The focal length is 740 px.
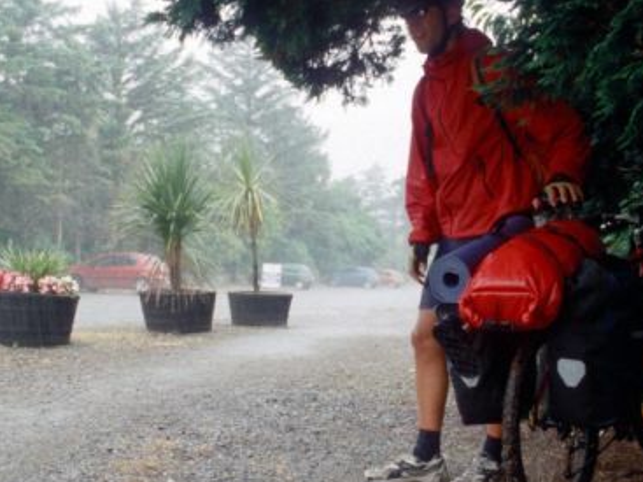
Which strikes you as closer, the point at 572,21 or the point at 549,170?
the point at 572,21

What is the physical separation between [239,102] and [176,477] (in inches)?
1834

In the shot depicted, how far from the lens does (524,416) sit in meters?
2.74

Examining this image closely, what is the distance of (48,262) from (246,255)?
29.0 metres

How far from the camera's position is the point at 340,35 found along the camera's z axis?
3.56 meters

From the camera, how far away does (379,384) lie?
20.7ft

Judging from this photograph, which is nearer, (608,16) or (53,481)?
(608,16)

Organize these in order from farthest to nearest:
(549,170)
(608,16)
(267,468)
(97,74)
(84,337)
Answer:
(97,74) → (84,337) → (267,468) → (549,170) → (608,16)

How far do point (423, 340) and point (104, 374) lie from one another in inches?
162

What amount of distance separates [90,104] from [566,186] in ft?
116

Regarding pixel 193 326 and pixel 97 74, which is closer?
pixel 193 326

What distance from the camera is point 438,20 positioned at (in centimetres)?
318

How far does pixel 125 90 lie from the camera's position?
4048cm

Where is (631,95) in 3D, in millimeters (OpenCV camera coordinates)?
(879, -410, 2121)

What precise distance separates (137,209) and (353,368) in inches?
188

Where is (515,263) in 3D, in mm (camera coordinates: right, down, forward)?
(669, 80, 2543)

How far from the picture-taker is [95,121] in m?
35.6

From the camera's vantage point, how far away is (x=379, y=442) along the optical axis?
13.7 feet

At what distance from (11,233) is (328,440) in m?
30.9

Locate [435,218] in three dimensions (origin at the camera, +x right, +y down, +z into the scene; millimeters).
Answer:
(517, -100, 3371)

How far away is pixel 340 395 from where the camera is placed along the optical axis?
5.73m

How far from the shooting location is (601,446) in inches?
132

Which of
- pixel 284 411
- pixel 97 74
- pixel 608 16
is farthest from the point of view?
pixel 97 74
